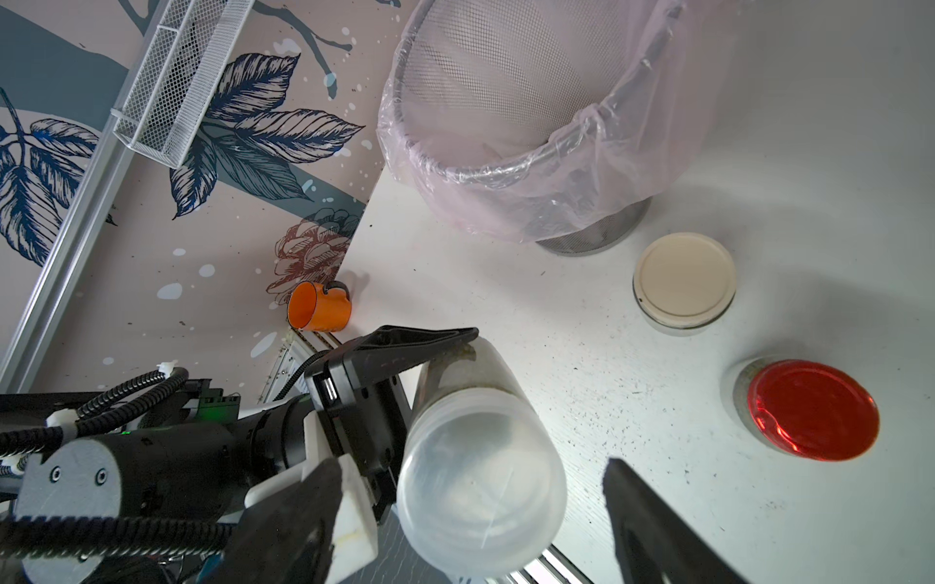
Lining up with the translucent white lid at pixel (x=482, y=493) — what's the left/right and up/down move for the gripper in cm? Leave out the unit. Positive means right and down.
(0.4, 3.3)
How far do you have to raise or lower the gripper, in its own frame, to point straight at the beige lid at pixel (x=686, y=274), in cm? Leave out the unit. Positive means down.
3.4
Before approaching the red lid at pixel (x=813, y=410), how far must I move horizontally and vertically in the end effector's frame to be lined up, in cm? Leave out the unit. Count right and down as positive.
(23.5, 8.2)
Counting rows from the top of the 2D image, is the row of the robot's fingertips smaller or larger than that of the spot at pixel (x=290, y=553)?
smaller
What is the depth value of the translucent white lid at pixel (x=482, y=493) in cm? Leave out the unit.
12.4
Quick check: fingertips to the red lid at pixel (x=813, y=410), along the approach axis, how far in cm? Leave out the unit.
10.5
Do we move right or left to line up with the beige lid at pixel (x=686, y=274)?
right
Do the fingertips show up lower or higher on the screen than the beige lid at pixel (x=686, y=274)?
lower
